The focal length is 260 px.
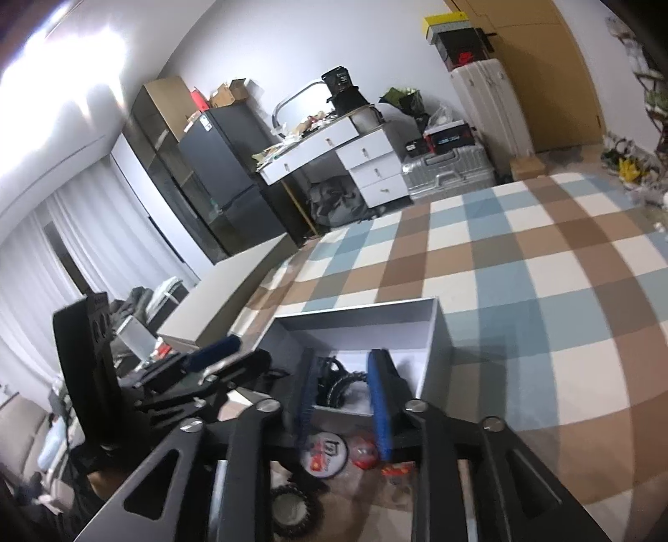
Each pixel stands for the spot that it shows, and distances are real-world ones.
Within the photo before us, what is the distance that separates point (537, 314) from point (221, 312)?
50.6 centimetres

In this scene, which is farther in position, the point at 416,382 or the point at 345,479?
the point at 416,382

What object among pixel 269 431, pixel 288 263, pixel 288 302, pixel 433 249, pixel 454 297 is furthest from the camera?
pixel 288 263

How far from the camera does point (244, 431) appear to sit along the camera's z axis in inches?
2.37

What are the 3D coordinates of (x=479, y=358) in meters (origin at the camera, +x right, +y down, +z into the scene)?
(0.116, 0.058, 0.190)

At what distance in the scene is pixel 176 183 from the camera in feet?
6.716

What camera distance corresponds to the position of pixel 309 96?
1.547 metres

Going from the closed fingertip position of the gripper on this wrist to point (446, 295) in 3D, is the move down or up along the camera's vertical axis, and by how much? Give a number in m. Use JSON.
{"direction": "up", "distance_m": 0.030}

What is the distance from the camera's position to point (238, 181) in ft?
5.851

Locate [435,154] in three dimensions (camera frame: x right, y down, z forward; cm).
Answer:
(46.9, -67.9, 110.4)

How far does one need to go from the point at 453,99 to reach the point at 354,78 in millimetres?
717

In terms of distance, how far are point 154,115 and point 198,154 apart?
2.905 feet

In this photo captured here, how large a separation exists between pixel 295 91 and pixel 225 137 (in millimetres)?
680

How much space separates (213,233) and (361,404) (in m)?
2.674

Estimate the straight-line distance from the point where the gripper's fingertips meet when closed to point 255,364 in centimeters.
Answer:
7.9

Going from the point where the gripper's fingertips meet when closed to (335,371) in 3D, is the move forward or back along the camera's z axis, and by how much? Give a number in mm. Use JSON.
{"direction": "forward", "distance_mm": 96}

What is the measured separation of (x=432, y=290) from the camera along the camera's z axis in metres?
0.286

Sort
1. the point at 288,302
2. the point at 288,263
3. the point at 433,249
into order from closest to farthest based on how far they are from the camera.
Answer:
the point at 433,249 → the point at 288,302 → the point at 288,263

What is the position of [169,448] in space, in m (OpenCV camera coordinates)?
(-0.046, 0.043, 0.048)

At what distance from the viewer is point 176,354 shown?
199mm

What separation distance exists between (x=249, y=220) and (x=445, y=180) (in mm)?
1576

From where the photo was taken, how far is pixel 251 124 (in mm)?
1806

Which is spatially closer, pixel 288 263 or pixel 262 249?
pixel 288 263

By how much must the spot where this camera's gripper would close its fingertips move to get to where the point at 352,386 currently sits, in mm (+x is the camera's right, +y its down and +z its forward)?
(10, 56, 104)

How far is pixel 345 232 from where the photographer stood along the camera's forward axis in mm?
561

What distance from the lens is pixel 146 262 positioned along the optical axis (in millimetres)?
2571

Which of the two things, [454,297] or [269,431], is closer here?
[269,431]
